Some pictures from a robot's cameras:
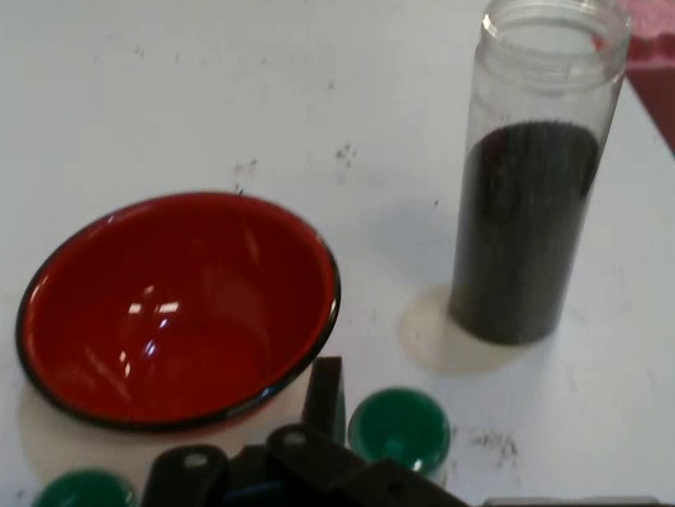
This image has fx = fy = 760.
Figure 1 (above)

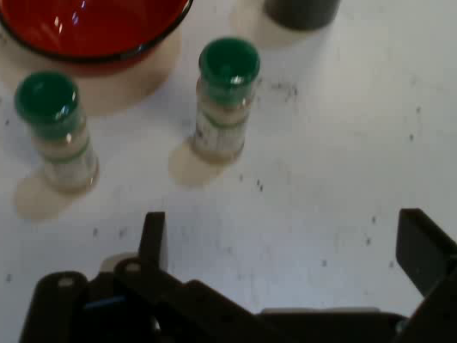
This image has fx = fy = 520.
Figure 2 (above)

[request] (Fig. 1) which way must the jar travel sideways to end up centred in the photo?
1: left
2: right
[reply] 1
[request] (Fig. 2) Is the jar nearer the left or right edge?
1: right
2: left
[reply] 2
